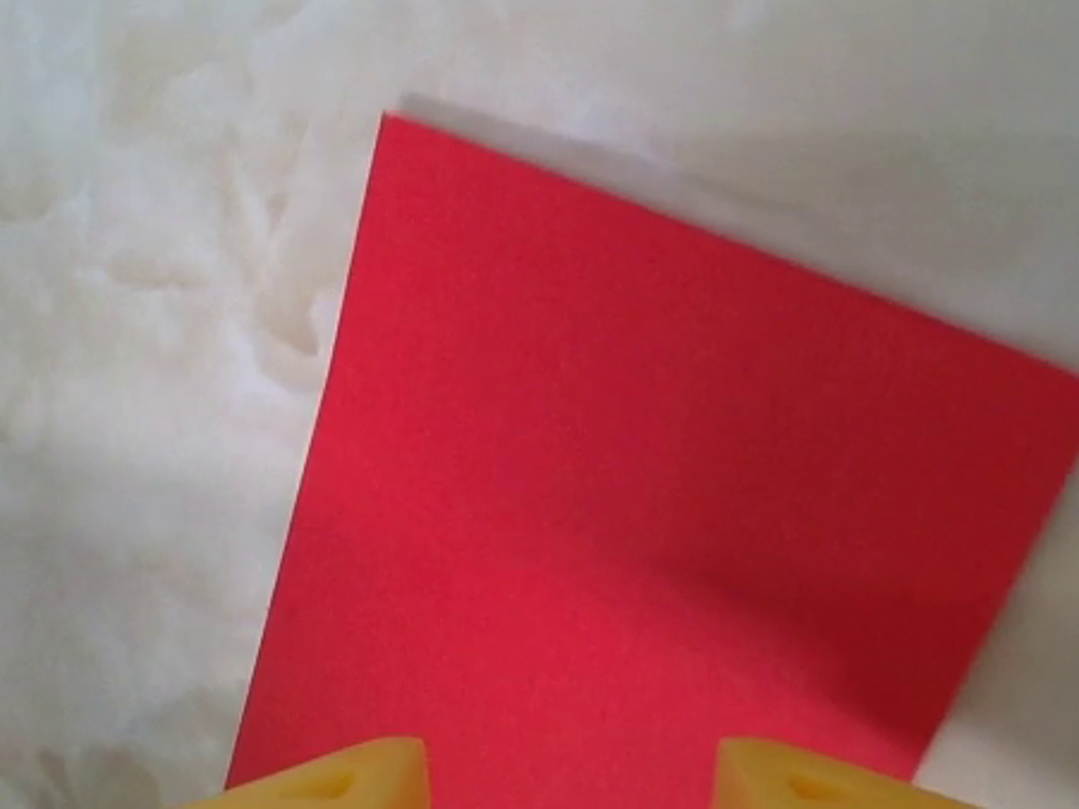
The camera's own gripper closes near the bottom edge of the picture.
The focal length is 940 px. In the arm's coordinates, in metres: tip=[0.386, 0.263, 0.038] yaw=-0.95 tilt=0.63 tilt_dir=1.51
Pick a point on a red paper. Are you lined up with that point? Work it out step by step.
Red paper: at (654, 494)
Spot straight below the gripper: (683, 695)
Error right in the image ≈ -0.004 m
Error up in the image ≈ 0.026 m
Image right, in the arm's axes = (cos(yaw), sin(yaw)) = (cos(-0.95), sin(-0.95)) = (0.582, -0.813)
Image up, in the arm's axes = (-sin(yaw), cos(yaw)) = (0.813, 0.582)
Move = error right · image right + error up · image up = -0.004 · (0.582, -0.813) + 0.026 · (0.813, 0.582) = (0.019, 0.018) m
New position = tip + move = (0.386, 0.263) + (0.019, 0.018) = (0.405, 0.281) m
Length of the move = √(0.019² + 0.018²) = 0.026 m
Lined up (within 0.02 m)? 0.026 ≥ 0.02, so no
